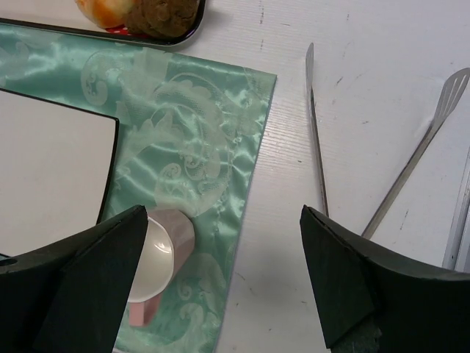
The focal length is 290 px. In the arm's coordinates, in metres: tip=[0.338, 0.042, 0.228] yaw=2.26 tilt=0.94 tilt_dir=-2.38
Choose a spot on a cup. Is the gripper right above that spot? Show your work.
Cup: at (169, 245)
Going straight down, the gripper lands at: (247, 202)
Offset right in the picture: about -0.067 m
Offset up in the picture: about -0.038 m
Picture right, in the arm's axes = (cos(yaw), sin(yaw)) = (cos(2.26), sin(2.26)) = (-0.636, 0.772)
Picture up, in the arm's axes = (-sin(yaw), cos(yaw)) = (-0.772, -0.636)
Move = offset right * picture right + offset up * picture up = -0.067 * (-0.636, 0.772) + (-0.038) * (-0.772, -0.636) = (0.072, -0.028) m
Goal = tip + move = (0.338, 0.042) + (0.072, -0.028) = (0.410, 0.014) m
Distance to move = sqrt(0.072^2 + (-0.028)^2) = 0.077 m
Lined up (within 0.02 m)? 0.077 >= 0.02, so no
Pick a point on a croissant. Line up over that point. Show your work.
Croissant: at (108, 14)
Going straight down, the gripper lands at: (247, 202)
Offset right in the picture: about -0.171 m
Offset up in the picture: about 0.230 m
Picture right, in the arm's axes = (cos(yaw), sin(yaw)) = (cos(2.26), sin(2.26)) = (-0.636, 0.772)
Picture up, in the arm's axes = (-sin(yaw), cos(yaw)) = (-0.772, -0.636)
Move = offset right * picture right + offset up * picture up = -0.171 * (-0.636, 0.772) + 0.230 * (-0.772, -0.636) = (-0.069, -0.278) m
Goal = tip + move = (0.338, 0.042) + (-0.069, -0.278) = (0.269, -0.236) m
Distance to move = sqrt((-0.069)^2 + (-0.278)^2) = 0.286 m
Lined up already (within 0.02 m)? 0.286 >= 0.02, so no
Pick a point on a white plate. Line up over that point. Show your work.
White plate: at (57, 148)
Going straight down, the gripper lands at: (247, 202)
Offset right in the picture: about -0.247 m
Offset up in the picture: about 0.068 m
Picture right, in the arm's axes = (cos(yaw), sin(yaw)) = (cos(2.26), sin(2.26)) = (-0.636, 0.772)
Picture up, in the arm's axes = (-sin(yaw), cos(yaw)) = (-0.772, -0.636)
Move = offset right * picture right + offset up * picture up = -0.247 * (-0.636, 0.772) + 0.068 * (-0.772, -0.636) = (0.105, -0.234) m
Goal = tip + move = (0.338, 0.042) + (0.105, -0.234) = (0.443, -0.192) m
Distance to move = sqrt(0.105^2 + (-0.234)^2) = 0.256 m
Lined up already (within 0.02 m)? 0.256 >= 0.02, so no
